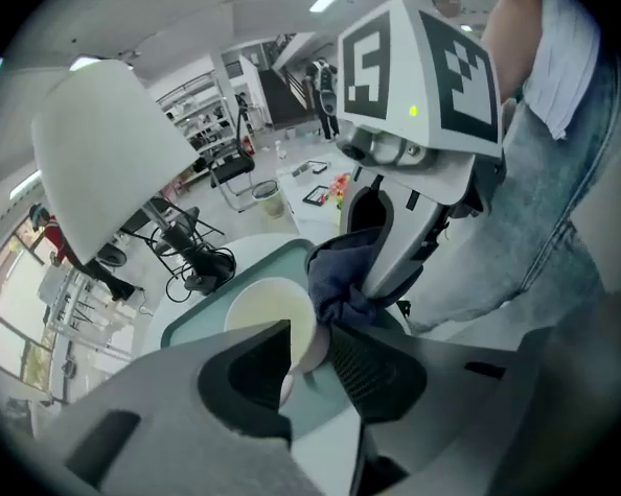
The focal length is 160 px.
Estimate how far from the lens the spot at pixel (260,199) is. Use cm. It's 123.6 centimetres away.
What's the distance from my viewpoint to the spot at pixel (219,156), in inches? Its depth is about 49.7 inches.
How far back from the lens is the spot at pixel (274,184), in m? 1.313 metres from the camera.
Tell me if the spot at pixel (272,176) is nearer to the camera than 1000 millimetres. no
